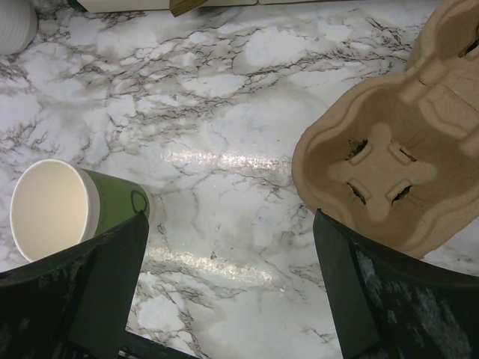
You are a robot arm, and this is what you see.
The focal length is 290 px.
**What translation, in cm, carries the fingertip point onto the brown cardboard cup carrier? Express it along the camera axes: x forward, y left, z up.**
(6.8, -11.5, 3.4)

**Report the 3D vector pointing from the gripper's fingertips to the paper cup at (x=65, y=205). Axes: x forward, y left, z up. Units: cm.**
(12.7, 16.1, -0.3)

